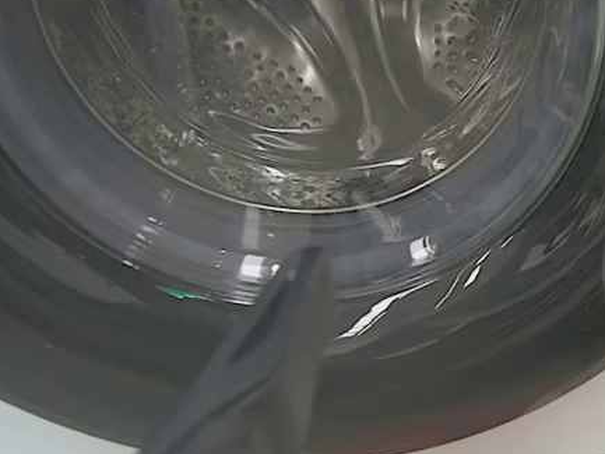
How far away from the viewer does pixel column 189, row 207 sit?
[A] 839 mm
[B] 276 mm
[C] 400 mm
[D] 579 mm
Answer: [C]
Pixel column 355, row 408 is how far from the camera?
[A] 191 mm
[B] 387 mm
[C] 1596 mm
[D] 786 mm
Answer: [B]
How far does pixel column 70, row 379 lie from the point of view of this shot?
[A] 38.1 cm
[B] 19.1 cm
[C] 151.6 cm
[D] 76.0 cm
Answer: [A]
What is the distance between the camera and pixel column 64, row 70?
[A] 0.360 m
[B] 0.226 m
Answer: [A]
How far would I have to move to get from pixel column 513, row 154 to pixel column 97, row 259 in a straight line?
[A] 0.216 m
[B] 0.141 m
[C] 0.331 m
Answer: [A]
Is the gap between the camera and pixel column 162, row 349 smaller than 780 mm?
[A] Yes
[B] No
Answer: [A]
